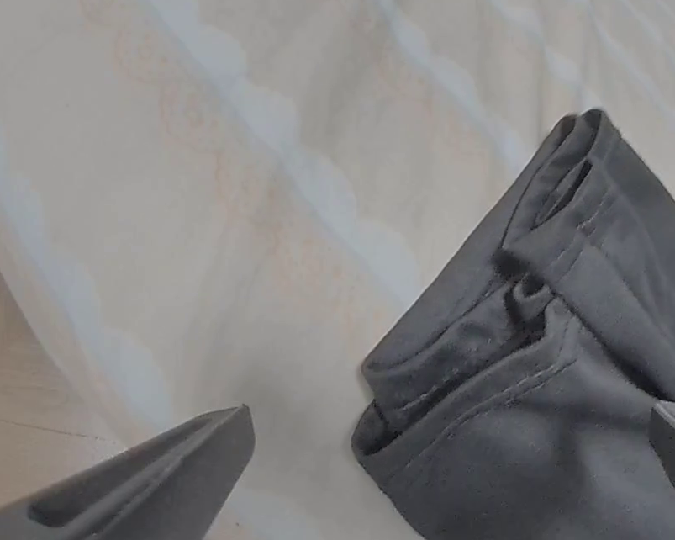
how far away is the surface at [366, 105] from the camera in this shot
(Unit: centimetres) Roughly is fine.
roughly 15 centimetres
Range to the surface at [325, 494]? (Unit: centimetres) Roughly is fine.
roughly 11 centimetres
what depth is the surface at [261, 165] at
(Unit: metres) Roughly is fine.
roughly 0.13 metres
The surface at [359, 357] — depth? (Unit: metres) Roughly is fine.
roughly 0.12 metres
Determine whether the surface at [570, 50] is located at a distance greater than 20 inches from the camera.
no
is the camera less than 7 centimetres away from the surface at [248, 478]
no
